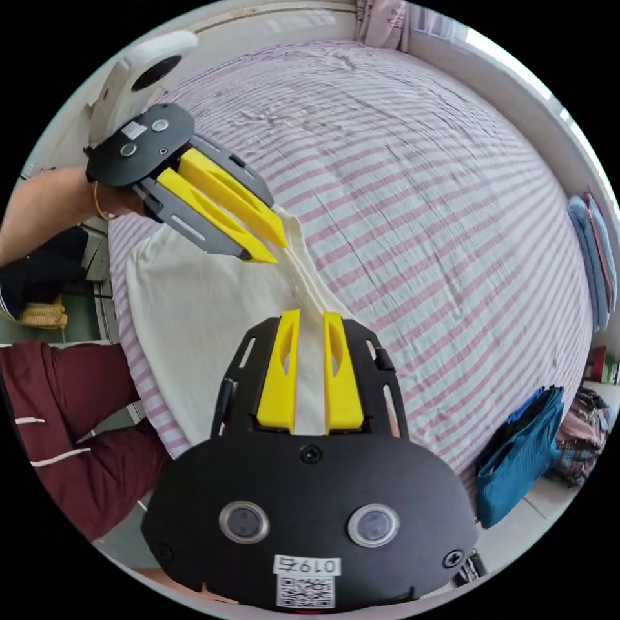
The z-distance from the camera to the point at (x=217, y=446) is 4.3cm.
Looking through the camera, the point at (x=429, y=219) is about 20.9cm away.
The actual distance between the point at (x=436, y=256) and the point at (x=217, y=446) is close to 28.6cm.
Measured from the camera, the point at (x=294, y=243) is 21.2cm away.
